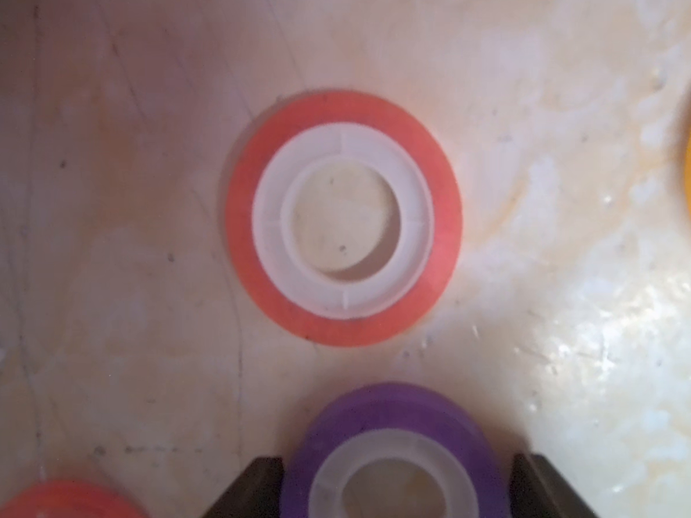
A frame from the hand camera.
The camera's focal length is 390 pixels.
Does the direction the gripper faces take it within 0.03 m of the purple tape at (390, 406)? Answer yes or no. yes
